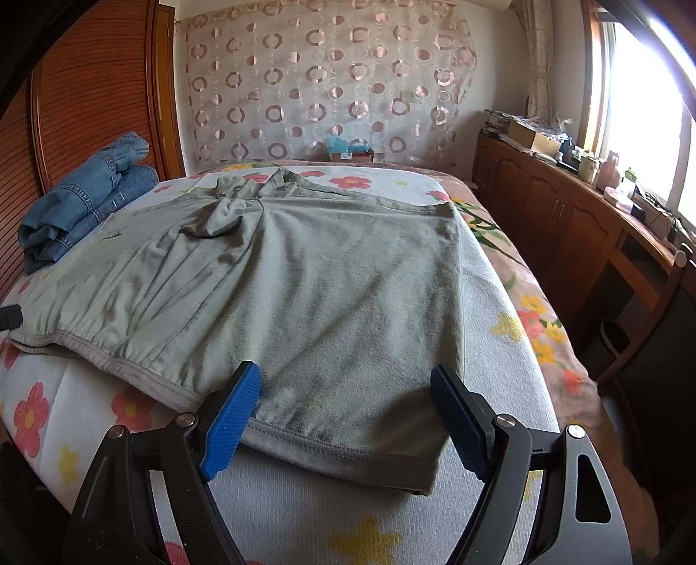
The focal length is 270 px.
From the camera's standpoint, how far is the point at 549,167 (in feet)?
3.27

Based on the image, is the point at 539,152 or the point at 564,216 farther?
the point at 539,152

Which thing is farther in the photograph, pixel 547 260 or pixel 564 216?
pixel 547 260

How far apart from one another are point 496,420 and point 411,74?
2145 millimetres

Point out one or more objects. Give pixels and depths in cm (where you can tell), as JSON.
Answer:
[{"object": "wooden headboard", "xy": [95, 99]}, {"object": "wooden cabinet", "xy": [557, 209], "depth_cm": 98.9}]

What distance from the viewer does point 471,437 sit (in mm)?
76

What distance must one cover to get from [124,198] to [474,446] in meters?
0.48

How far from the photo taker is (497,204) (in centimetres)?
154.6

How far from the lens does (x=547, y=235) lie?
1.10 metres

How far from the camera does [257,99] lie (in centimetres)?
157.0

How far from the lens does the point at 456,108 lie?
154.4 cm

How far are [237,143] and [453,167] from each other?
174.1cm

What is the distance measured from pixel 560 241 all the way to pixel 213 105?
2.52 metres

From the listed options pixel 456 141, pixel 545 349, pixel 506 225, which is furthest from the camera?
pixel 456 141

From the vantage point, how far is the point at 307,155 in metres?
1.89

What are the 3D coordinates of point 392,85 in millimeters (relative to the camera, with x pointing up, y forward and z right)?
(1518, 1488, 328)

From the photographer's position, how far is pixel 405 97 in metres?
1.54

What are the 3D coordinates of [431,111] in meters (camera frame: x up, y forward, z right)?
(1.369, 1.587, 0.625)
